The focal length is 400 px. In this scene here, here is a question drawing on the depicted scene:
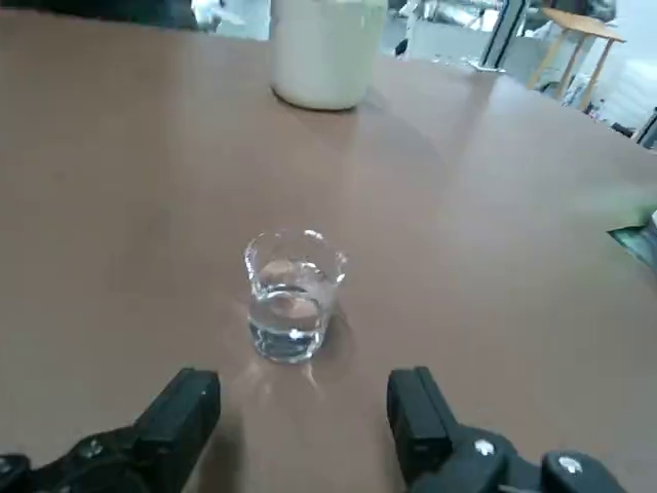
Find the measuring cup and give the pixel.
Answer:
(294,297)

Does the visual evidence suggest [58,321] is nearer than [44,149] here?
Yes

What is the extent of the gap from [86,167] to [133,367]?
207 mm

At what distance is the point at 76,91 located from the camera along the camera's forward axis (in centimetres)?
43.1

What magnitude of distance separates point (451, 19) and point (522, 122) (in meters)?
2.853

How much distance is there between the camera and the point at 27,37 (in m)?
0.530

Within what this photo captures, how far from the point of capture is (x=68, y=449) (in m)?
0.166

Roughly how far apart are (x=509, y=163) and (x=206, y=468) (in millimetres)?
460

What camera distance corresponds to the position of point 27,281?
0.227 meters

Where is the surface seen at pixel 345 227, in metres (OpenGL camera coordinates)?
(0.011, 0.019, -0.322)

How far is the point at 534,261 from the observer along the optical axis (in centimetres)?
33.2

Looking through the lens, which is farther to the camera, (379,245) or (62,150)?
(62,150)

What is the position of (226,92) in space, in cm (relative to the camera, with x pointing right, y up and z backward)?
(-13.3, 20.0, -50.0)

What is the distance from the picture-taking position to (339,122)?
488mm

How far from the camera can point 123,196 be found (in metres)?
0.304

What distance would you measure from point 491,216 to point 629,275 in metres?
0.124

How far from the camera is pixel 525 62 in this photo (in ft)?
10.153

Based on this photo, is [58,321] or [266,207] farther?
[266,207]
